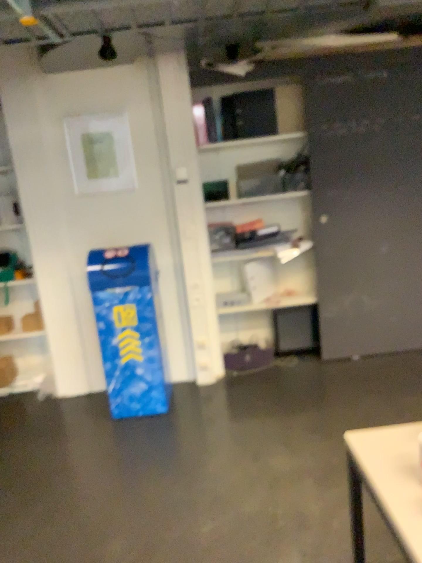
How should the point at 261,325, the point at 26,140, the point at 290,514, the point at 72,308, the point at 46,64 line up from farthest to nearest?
the point at 261,325 → the point at 72,308 → the point at 26,140 → the point at 46,64 → the point at 290,514

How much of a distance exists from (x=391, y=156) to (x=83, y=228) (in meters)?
2.17

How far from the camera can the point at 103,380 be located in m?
3.46

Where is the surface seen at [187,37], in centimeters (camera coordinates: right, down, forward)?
(-12, -119, 235)

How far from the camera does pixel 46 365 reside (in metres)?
3.75

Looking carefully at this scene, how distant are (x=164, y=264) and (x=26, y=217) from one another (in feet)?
3.24

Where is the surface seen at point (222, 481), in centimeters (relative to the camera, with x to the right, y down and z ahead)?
(5, 97, 231)

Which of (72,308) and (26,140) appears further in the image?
(72,308)

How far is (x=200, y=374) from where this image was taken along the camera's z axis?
3.47 m

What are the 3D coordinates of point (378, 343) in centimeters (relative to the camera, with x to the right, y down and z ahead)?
(124, 47, 356)

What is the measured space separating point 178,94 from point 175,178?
0.53 meters

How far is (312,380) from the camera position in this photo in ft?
10.9

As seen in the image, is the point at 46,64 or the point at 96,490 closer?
the point at 96,490

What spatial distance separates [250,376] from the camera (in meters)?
3.49

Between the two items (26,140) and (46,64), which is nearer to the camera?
(46,64)

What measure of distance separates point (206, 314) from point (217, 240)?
1.80 ft

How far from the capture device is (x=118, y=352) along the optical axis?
2.93m

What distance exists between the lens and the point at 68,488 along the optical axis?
7.86 feet

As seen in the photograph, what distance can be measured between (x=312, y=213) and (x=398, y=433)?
2.27 m

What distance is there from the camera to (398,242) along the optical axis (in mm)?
3414

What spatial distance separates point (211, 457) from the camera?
252 centimetres

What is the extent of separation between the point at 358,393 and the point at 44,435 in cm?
198

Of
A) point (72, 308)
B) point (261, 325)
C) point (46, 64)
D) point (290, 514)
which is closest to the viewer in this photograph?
point (290, 514)
